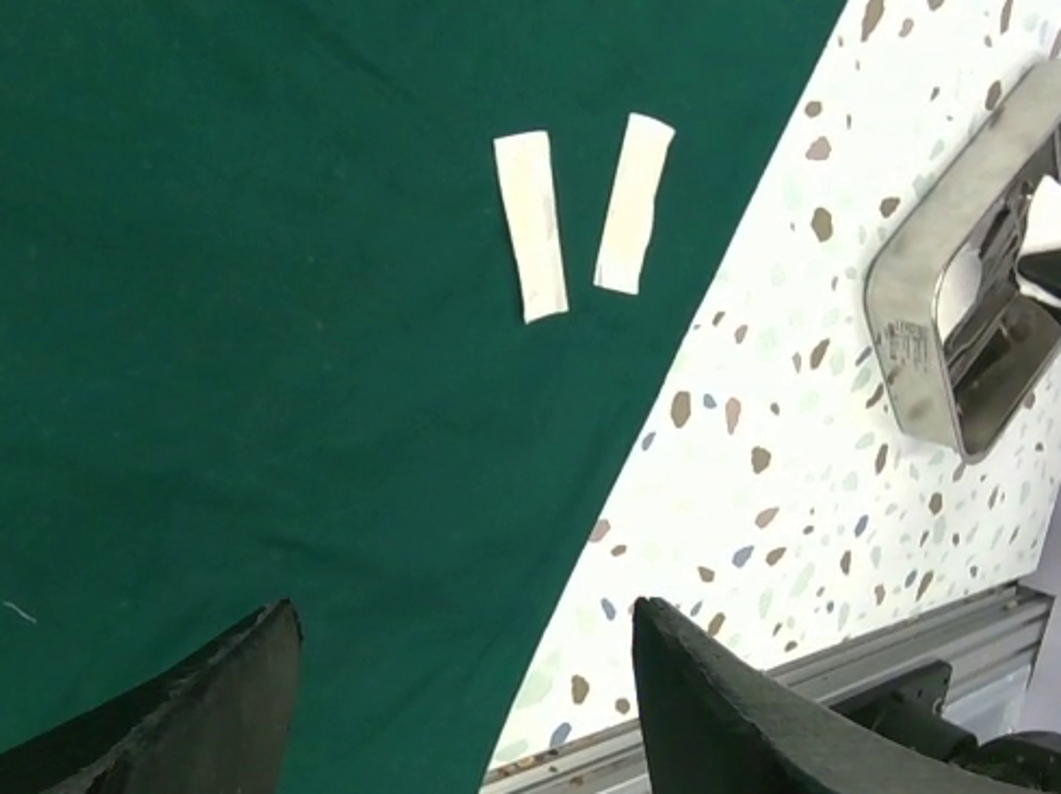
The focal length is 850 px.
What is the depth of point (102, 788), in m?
0.074
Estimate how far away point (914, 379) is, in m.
0.496
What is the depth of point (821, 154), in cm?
42.4
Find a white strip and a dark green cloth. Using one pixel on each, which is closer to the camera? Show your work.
White strip: at (626, 230), depth ~ 35.3 cm
Dark green cloth: at (176, 355), depth ~ 26.1 cm
Compare the depths: 26.1 < 35.3
Closer: dark green cloth
